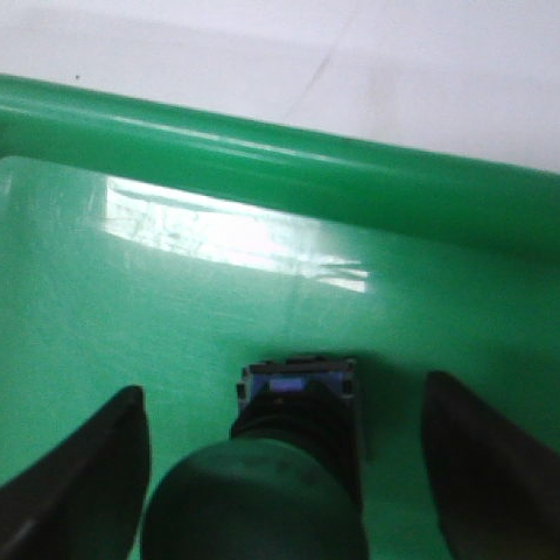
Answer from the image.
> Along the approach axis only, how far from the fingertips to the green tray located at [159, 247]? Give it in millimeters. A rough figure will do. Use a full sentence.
The remaining forward travel before the fingers are even with the green tray is 70mm.
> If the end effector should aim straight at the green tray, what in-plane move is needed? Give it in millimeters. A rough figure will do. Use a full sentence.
The sideways and vertical offset from the gripper's axis to the green tray is 40mm left and 14mm up.
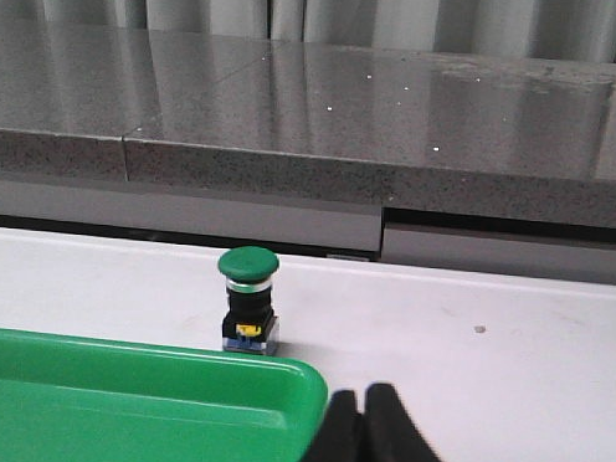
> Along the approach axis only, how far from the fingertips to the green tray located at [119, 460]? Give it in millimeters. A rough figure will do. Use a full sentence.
The remaining forward travel before the fingers are even with the green tray is 177mm.
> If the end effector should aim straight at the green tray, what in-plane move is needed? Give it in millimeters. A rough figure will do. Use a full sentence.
The sideways and vertical offset from the gripper's axis to the green tray is 133mm left and 145mm down.
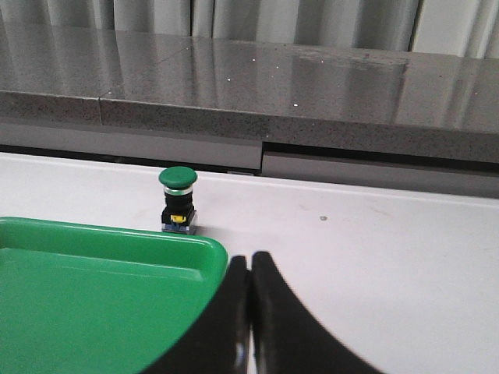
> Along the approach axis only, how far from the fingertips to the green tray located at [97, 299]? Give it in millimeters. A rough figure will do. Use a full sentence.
The remaining forward travel before the fingers are even with the green tray is 177mm.
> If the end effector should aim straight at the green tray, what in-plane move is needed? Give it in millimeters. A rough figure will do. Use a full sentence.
The sideways and vertical offset from the gripper's axis to the green tray is 133mm left and 145mm down.
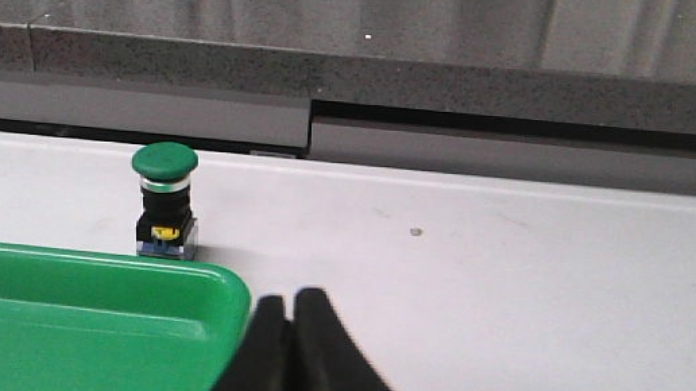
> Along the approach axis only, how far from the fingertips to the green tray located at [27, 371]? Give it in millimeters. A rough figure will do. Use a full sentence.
The remaining forward travel before the fingers are even with the green tray is 178mm.
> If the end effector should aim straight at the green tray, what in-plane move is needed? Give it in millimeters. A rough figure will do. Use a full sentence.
The sideways and vertical offset from the gripper's axis to the green tray is 134mm left and 145mm down.
